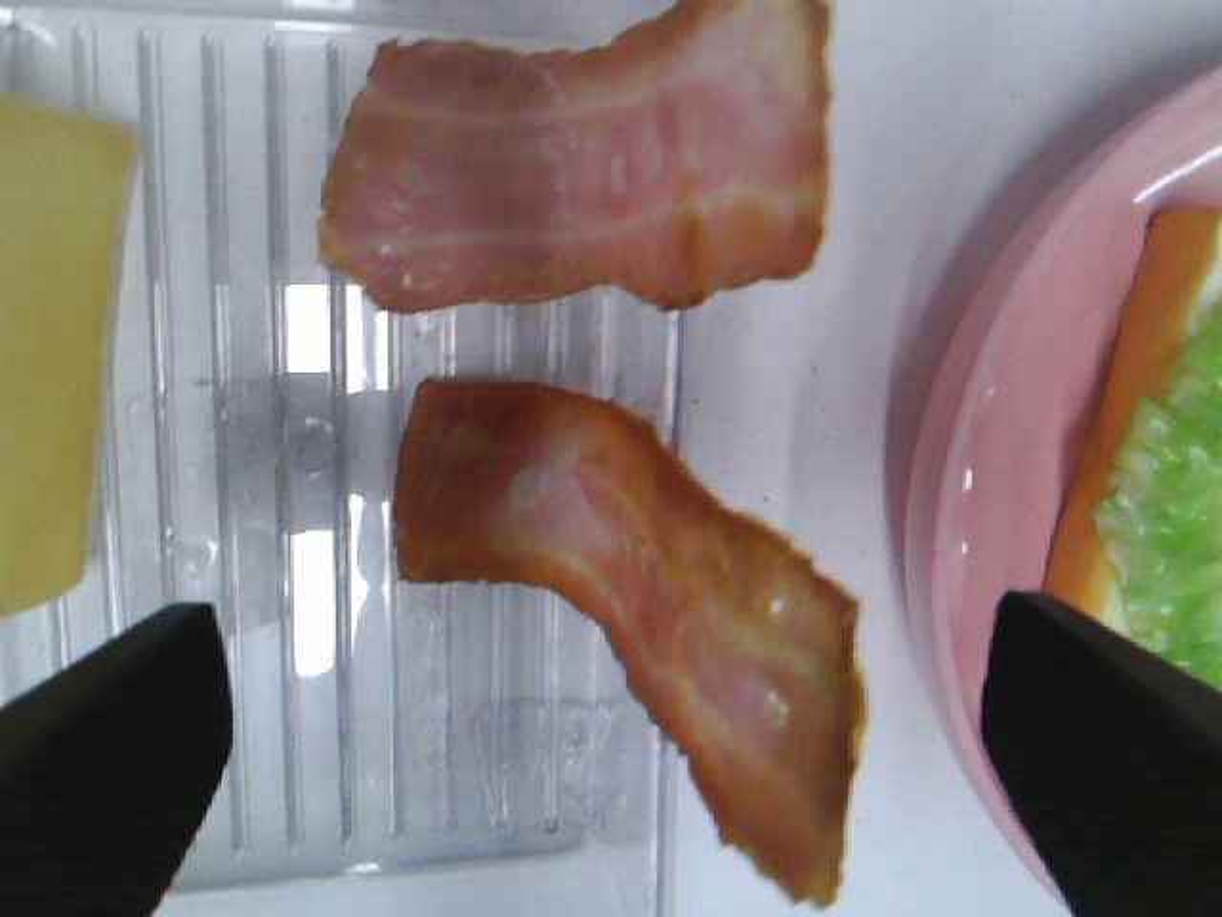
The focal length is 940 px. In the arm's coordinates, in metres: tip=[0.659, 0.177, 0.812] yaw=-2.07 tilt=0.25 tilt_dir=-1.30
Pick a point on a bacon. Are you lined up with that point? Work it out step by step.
Bacon: pixel (631, 612)
Going straight down, the gripper lands at: (540, 513)
Gap right in the picture ~ 0.013 m
Gap up in the picture ~ -0.011 m
Picture right, in the arm's axes = (cos(yaw), sin(yaw)) = (cos(-2.07), sin(-2.07)) = (-0.479, -0.878)
Picture up, in the arm's axes = (-sin(yaw), cos(yaw)) = (0.878, -0.479)
Move = gap right * picture right + gap up * picture up = 0.013 * (-0.479, -0.878) + (-0.011) * (0.878, -0.479) = (-0.016, -0.006) m
Goal = tip + move = (0.659, 0.177) + (-0.016, -0.006) = (0.643, 0.171) m
Length of the move = sqrt((-0.016)**2 + (-0.006)**2) = 0.017 m
Lined up (within 0.02 m)? 0.017 < 0.02, so yes
